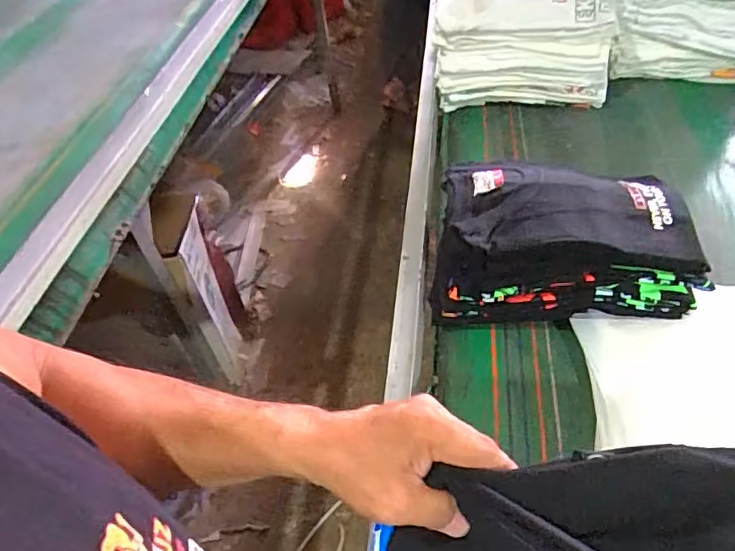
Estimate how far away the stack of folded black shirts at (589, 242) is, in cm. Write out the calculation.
Edge pixels: (433, 276), (710, 269)
Real span ≈ 33.9 cm
Span in pixels = sqrt((710 - 433)^2 + (276 - 269)^2) = 277 px
Focal length ≈ 560 px
Distance = focal length * real span / span in pixels = 560 * 33.9 / 277 = 68.5 cm
